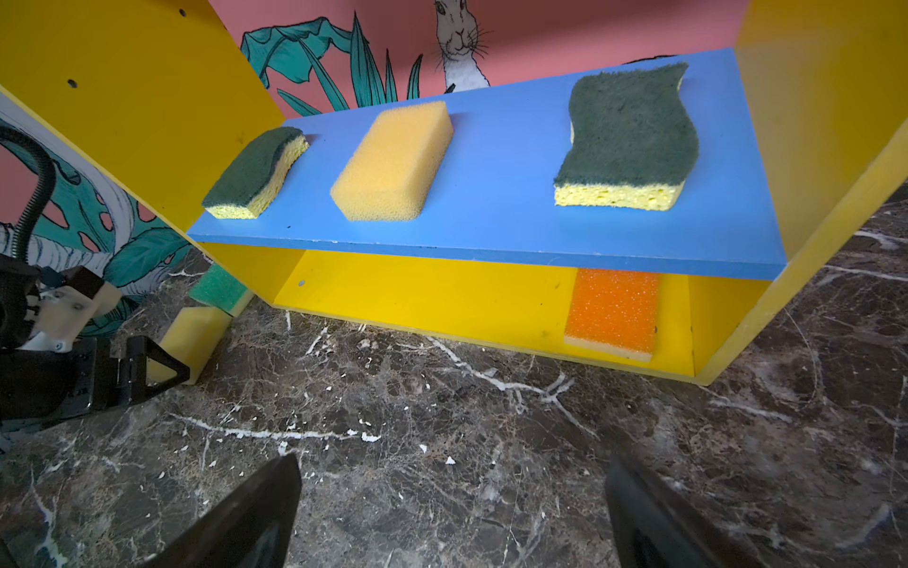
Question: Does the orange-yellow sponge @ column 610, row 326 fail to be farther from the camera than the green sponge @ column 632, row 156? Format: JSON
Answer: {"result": "no"}

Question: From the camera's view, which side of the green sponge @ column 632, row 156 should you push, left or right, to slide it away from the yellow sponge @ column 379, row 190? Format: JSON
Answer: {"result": "left"}

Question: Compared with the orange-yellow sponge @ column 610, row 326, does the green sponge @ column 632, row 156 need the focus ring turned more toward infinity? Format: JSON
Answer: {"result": "no"}

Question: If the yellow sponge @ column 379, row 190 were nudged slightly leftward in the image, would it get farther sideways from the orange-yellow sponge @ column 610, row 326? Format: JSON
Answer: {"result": "yes"}

